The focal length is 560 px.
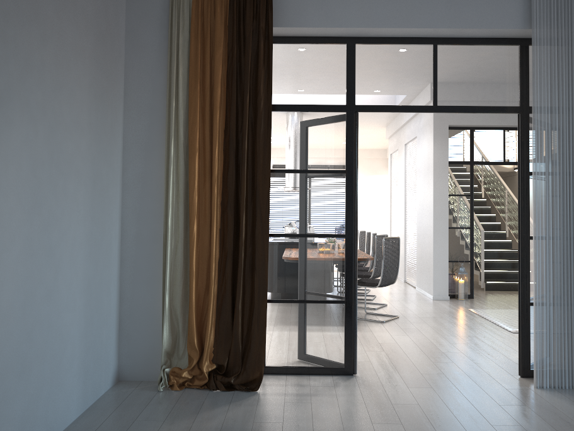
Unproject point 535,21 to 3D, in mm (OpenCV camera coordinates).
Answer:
(1883, -1469, 4174)

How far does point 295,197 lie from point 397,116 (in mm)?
7489

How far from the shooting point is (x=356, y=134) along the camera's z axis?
14.6 ft

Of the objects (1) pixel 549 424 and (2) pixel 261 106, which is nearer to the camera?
(1) pixel 549 424

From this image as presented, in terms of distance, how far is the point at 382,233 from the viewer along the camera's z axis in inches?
668

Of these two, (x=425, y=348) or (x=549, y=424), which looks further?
(x=425, y=348)

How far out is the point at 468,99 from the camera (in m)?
4.44

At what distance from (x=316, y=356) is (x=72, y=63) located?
277 centimetres

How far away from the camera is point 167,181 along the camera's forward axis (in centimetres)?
422

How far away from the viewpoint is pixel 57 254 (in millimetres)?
3146

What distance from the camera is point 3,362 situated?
260cm

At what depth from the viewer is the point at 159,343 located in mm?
4263

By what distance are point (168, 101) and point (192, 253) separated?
3.84 ft

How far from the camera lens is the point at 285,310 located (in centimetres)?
446

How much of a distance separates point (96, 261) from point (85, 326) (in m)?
0.43

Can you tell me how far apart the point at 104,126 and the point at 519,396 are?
3.47 metres

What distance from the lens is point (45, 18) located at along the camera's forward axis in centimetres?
294

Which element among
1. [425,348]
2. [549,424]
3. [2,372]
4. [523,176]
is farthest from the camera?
[425,348]

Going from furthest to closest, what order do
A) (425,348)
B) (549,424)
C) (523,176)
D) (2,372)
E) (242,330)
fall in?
(425,348)
(523,176)
(242,330)
(549,424)
(2,372)

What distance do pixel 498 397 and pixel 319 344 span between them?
1.35 meters

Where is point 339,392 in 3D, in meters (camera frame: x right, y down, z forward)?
(0.37, 1.26, 4.01)

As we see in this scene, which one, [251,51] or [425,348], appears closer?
[251,51]

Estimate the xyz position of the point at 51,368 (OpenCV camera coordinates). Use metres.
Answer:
(-1.29, 0.84, 3.12)
